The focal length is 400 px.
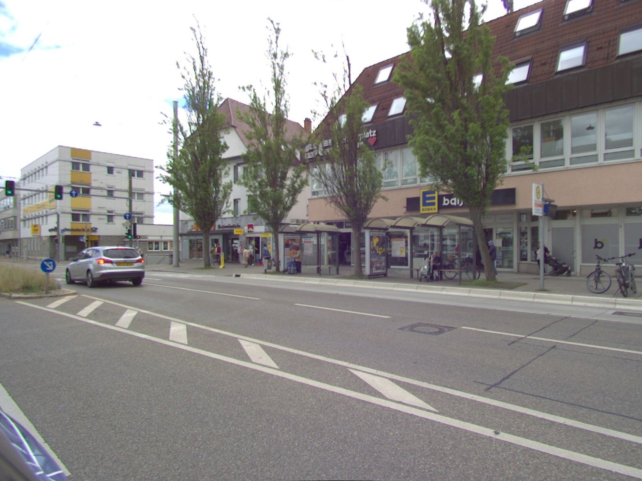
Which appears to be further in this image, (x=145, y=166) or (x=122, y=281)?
(x=145, y=166)

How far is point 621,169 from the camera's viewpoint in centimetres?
1554

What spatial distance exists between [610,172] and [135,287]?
63.6 ft

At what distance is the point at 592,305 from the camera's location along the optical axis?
34.3ft

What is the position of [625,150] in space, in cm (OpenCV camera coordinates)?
(1233, -353, 1563)

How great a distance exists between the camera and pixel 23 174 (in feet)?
230

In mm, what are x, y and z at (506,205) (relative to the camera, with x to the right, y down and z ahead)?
(8884, -1610, 18741)

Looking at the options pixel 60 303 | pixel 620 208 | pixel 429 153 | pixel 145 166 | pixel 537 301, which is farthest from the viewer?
pixel 145 166

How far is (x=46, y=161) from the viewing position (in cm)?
5911

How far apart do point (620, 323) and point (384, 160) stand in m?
17.8

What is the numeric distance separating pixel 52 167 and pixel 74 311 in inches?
2299

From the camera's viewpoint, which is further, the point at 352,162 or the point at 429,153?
the point at 352,162

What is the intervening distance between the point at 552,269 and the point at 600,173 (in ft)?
15.5

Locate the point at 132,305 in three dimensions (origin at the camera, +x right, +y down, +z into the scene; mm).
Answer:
(-4588, 1551, 10010)

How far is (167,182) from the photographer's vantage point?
2888 centimetres

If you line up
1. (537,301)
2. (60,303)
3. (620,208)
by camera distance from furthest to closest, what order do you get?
(620,208) > (537,301) > (60,303)

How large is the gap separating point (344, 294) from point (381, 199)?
1194cm

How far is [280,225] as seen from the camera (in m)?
23.5

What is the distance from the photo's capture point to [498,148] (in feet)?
45.6

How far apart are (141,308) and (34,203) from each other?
224ft

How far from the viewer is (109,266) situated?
46.0 ft

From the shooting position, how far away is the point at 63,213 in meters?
54.8

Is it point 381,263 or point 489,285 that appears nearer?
point 489,285
